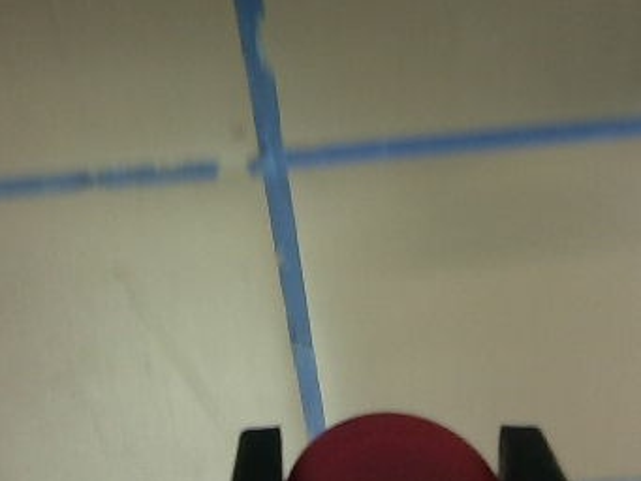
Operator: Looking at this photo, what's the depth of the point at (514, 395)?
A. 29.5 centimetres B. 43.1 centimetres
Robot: B
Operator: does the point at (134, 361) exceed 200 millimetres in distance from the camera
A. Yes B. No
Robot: A
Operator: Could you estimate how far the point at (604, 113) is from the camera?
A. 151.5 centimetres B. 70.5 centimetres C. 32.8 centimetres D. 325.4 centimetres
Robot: C
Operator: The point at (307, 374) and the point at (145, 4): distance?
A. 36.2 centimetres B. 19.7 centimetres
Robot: B
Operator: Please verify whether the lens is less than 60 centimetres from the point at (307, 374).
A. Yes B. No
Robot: A
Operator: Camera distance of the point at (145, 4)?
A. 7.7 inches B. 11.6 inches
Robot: B
